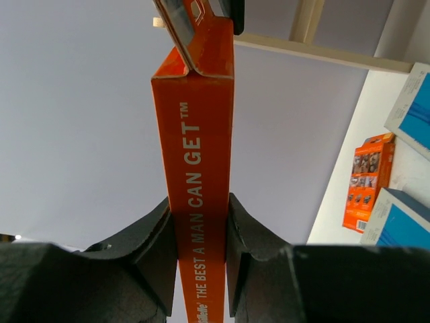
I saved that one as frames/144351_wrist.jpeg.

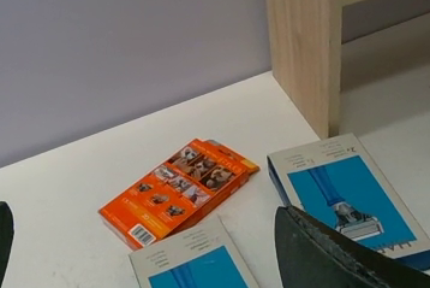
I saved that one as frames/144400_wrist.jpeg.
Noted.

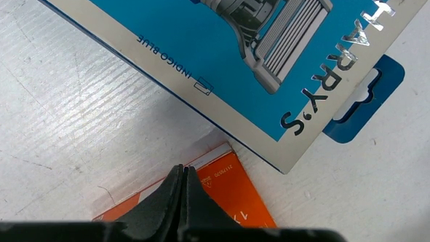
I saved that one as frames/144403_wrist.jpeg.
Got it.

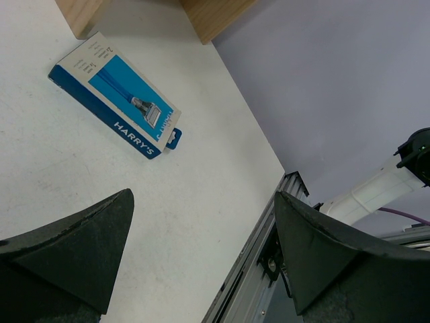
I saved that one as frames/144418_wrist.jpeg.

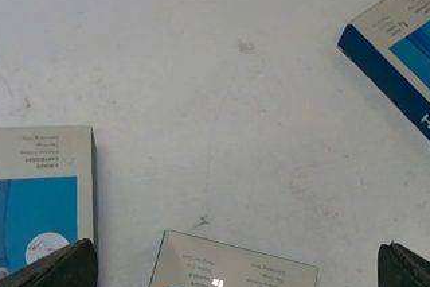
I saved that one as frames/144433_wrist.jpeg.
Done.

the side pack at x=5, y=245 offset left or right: 0.159 m to the left.
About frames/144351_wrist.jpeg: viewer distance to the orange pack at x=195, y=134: 0.089 m.
